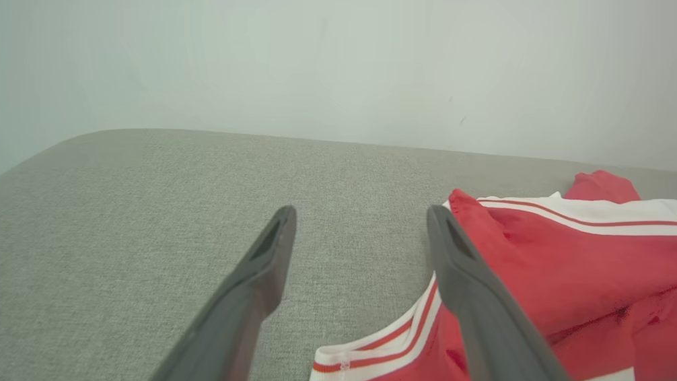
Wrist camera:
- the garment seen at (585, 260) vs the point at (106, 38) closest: the garment seen at (585, 260)
